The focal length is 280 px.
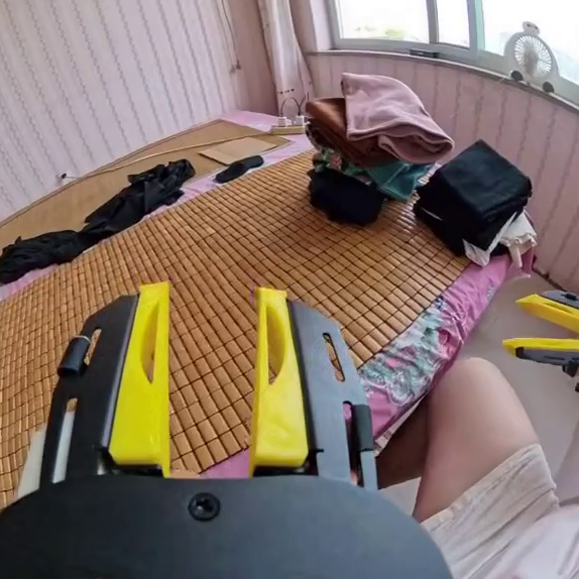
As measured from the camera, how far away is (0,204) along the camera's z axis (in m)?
1.234

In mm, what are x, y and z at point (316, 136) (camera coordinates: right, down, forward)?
(103, -472, 826)

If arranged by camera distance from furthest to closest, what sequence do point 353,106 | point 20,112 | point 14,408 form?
1. point 20,112
2. point 353,106
3. point 14,408

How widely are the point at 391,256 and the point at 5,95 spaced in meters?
2.331

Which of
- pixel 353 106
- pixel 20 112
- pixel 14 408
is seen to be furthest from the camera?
pixel 20 112

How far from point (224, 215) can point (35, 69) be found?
5.730 ft

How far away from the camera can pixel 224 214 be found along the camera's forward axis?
0.976 meters

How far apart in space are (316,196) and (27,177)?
196.4 cm

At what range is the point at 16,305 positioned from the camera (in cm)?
72.3

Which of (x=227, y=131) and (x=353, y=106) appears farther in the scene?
(x=227, y=131)

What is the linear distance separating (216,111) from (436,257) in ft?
6.700

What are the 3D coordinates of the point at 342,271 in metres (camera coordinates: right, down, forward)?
(0.140, -0.045, 0.752)

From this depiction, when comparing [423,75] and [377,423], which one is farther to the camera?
[423,75]

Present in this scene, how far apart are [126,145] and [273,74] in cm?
130.2

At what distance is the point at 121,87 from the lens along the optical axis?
4.666ft

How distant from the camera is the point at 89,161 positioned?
156.1cm

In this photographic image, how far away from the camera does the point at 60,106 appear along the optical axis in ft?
3.983

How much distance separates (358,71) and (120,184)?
1709mm

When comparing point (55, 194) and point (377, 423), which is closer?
point (377, 423)

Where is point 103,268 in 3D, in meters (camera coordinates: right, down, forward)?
(-0.628, -0.071, 0.822)

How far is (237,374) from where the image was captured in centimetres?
56.8

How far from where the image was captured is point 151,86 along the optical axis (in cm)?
155.4

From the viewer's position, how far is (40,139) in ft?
4.068
